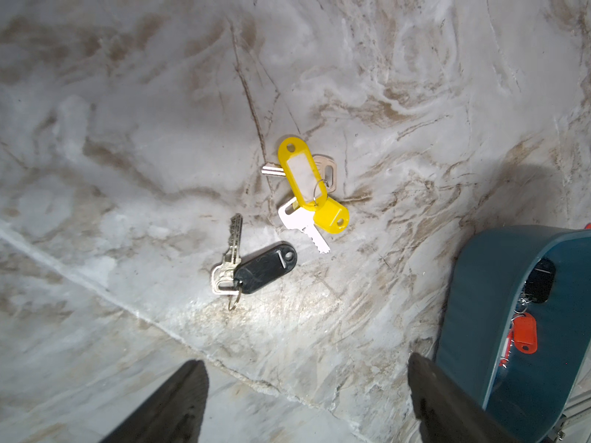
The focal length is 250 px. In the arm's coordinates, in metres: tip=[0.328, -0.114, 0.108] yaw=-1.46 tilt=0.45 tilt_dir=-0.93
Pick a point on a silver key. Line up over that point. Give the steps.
Silver key: at (296, 220)
Going straight down, the gripper lands at: (259, 274)
Gap right in the picture ≈ 0.029 m
Gap up in the picture ≈ 0.034 m
Picture right, in the arm's axes = (cos(yaw), sin(yaw)) = (cos(-1.46), sin(-1.46)) = (0.111, -0.994)
Picture up, in the arm's axes = (-sin(yaw), cos(yaw)) = (0.994, 0.111)
Move = gap right * picture right + gap up * picture up = 0.029 * (0.111, -0.994) + 0.034 * (0.994, 0.111) = (0.037, -0.025) m
Goal = tip + move = (0.328, -0.114) + (0.037, -0.025) = (0.365, -0.139) m
Length of the move = sqrt(0.037^2 + (-0.025)^2) = 0.045 m
Lined up before the move (within 0.02 m)? 0.045 >= 0.02, so no
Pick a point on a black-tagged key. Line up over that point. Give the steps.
Black-tagged key: at (272, 263)
Going straight down, the gripper lands at: (259, 274)
Gap right in the picture ≈ 0.010 m
Gap up in the picture ≈ 0.006 m
Picture right, in the arm's axes = (cos(yaw), sin(yaw)) = (cos(-1.46), sin(-1.46)) = (0.111, -0.994)
Picture up, in the arm's axes = (-sin(yaw), cos(yaw)) = (0.994, 0.111)
Move = gap right * picture right + gap up * picture up = 0.010 * (0.111, -0.994) + 0.006 * (0.994, 0.111) = (0.007, -0.009) m
Goal = tip + move = (0.328, -0.114) + (0.007, -0.009) = (0.335, -0.123) m
Length of the move = sqrt(0.007^2 + (-0.009)^2) = 0.011 m
Lined up before the move (within 0.02 m)? 0.011 < 0.02, so yes
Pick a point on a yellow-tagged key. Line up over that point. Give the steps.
Yellow-tagged key: at (296, 160)
Going straight down, the gripper lands at: (259, 274)
Gap right in the picture ≈ 0.027 m
Gap up in the picture ≈ 0.073 m
Picture right, in the arm's axes = (cos(yaw), sin(yaw)) = (cos(-1.46), sin(-1.46)) = (0.111, -0.994)
Picture up, in the arm's axes = (-sin(yaw), cos(yaw)) = (0.994, 0.111)
Move = gap right * picture right + gap up * picture up = 0.027 * (0.111, -0.994) + 0.073 * (0.994, 0.111) = (0.076, -0.019) m
Goal = tip + move = (0.328, -0.114) + (0.076, -0.019) = (0.404, -0.133) m
Length of the move = sqrt(0.076^2 + (-0.019)^2) = 0.078 m
Lined up before the move (within 0.02 m)? 0.078 >= 0.02, so no
